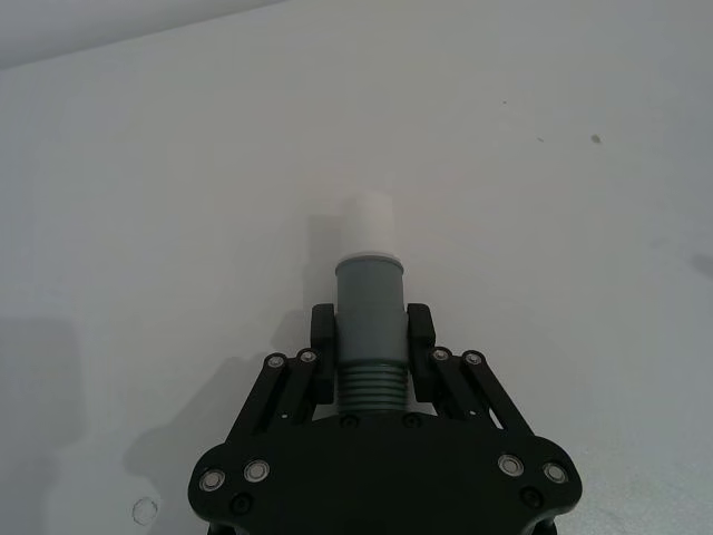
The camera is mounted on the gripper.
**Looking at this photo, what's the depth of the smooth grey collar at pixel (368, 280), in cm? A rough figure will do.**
15 cm.

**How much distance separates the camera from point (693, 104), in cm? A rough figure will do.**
26 cm.

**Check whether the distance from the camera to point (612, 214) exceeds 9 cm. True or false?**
True.

